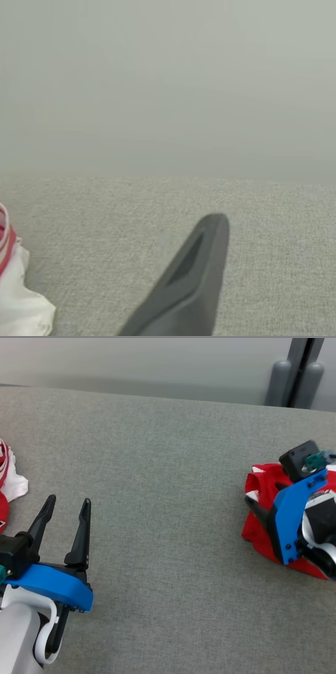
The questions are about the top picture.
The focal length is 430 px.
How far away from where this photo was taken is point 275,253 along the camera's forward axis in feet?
0.942

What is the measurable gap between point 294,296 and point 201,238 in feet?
0.577

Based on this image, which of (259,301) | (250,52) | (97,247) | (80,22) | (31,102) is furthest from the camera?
(31,102)

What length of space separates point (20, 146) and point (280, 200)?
542 millimetres

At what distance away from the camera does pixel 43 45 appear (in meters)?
0.699

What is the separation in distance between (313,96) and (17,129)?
1.511 ft

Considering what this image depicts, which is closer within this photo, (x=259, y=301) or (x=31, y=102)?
(x=259, y=301)

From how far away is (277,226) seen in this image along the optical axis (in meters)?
0.316

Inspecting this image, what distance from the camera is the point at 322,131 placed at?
0.631 metres

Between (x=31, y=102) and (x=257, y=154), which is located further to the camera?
(x=31, y=102)

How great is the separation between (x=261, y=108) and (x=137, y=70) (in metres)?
0.183

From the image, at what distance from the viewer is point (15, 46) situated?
28.03 inches

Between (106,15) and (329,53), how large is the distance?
1.004 feet

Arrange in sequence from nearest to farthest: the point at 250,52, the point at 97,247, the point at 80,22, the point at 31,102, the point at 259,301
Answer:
the point at 259,301, the point at 97,247, the point at 250,52, the point at 80,22, the point at 31,102

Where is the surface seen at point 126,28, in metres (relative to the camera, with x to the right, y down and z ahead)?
(-0.051, -0.190, 0.650)

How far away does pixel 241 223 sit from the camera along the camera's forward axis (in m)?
0.327

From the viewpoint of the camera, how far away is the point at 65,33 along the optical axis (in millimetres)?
681

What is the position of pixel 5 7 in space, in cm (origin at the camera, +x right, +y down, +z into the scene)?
(-20.7, -21.4, 68.9)

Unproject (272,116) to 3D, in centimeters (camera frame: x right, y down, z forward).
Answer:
(15.2, -8.0, 64.5)

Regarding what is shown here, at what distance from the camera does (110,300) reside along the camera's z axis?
268 mm

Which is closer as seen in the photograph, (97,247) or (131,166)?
(97,247)

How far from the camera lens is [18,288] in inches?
10.45

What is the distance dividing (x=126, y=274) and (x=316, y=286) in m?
0.119
